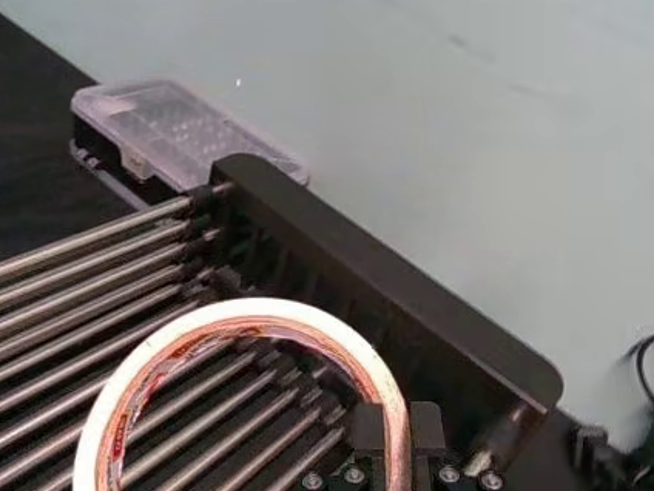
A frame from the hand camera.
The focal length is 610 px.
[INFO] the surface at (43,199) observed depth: 42.8 cm
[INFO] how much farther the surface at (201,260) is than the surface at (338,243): 5.6 cm
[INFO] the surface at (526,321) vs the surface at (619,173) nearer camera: the surface at (619,173)
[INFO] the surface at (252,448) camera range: 30.2 cm
